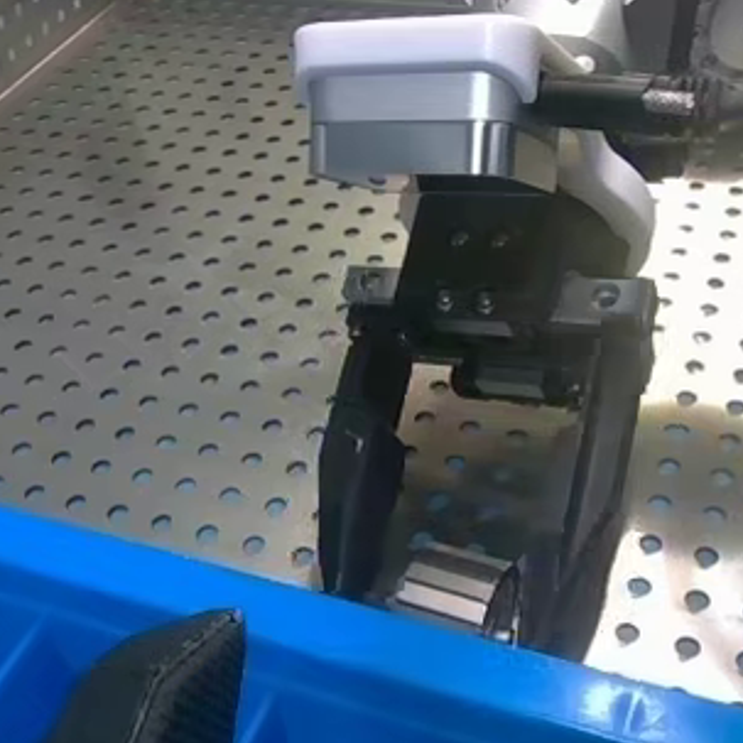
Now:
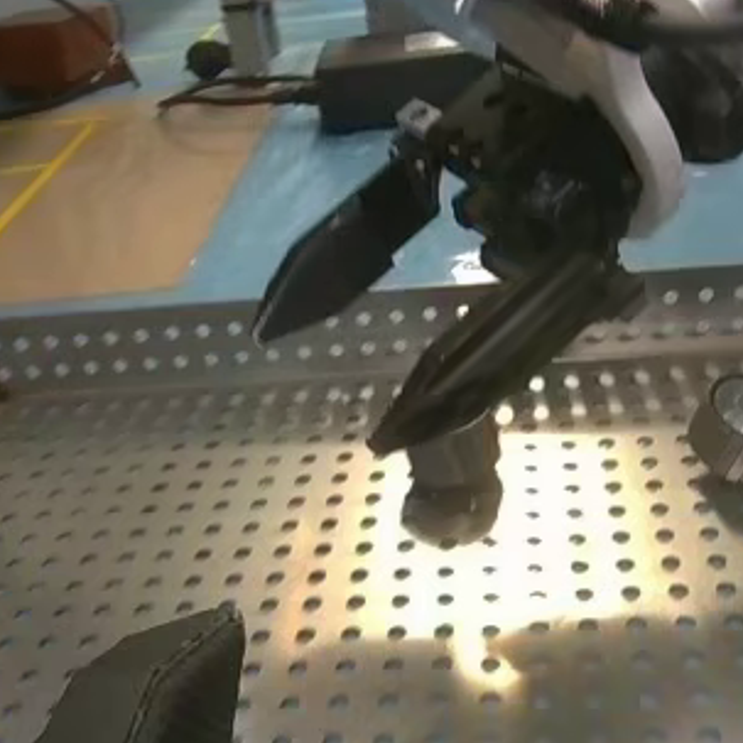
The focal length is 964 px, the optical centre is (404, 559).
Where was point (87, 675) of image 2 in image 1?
on the gripper
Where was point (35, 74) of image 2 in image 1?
out of view
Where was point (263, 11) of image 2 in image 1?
out of view
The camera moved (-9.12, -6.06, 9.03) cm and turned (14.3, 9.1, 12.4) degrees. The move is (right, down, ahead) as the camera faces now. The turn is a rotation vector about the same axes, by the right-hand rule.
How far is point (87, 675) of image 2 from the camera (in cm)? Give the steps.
In image 1: it moves with the camera, so can't triangulate
Estimated depth ~ 8.3 cm
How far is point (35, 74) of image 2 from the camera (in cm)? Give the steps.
In image 1: out of view, so can't triangulate
Estimated depth ~ 91.1 cm
